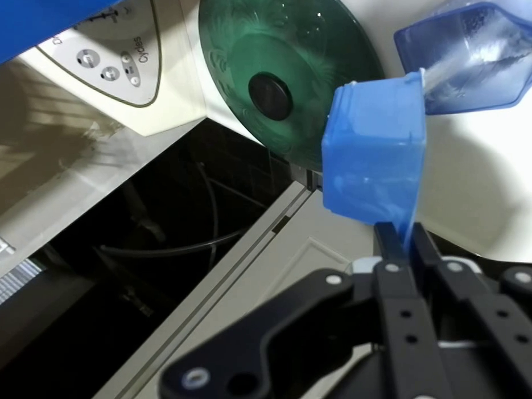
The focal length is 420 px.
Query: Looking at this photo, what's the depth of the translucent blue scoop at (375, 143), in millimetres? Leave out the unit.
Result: 156
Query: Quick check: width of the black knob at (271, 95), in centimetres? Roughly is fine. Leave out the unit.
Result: 5
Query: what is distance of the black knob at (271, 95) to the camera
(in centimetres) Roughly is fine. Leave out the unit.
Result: 43
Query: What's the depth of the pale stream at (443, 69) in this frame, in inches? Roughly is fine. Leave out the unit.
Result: 10
